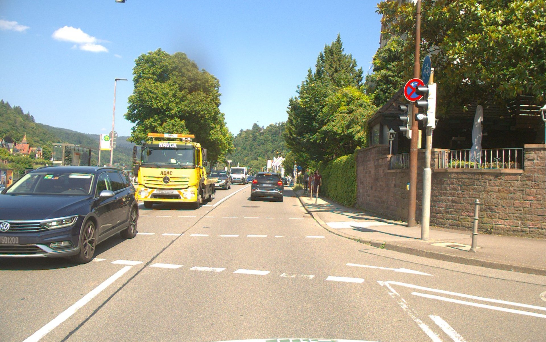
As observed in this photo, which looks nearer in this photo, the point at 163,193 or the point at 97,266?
the point at 97,266

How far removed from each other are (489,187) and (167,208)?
1203cm

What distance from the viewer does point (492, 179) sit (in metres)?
10.9

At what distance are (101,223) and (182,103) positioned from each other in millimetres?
54694

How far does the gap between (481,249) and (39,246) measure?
294 inches

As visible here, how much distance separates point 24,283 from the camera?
20.3ft

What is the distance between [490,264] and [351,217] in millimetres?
7928

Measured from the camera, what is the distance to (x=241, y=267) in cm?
719

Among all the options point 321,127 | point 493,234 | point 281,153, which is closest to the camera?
point 493,234

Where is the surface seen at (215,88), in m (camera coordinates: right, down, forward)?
(-8.89, -10.88, 65.68)

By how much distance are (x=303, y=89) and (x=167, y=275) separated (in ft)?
85.3

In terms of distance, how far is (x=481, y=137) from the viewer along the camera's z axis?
17197mm

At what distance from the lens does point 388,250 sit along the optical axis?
8.66m

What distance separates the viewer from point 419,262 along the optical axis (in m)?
7.68

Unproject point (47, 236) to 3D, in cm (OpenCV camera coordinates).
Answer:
(-339, 96, 676)

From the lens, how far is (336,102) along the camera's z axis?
2684 cm

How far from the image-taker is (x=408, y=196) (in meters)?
13.4

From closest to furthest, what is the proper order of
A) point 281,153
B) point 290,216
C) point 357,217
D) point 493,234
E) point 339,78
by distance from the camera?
point 493,234, point 357,217, point 290,216, point 339,78, point 281,153

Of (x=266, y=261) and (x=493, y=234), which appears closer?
(x=266, y=261)

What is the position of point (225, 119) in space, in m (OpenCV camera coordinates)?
(-7.90, -6.95, 69.40)

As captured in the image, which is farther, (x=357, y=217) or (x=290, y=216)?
(x=290, y=216)

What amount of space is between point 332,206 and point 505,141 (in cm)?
793

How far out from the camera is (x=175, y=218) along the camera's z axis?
14.9 m
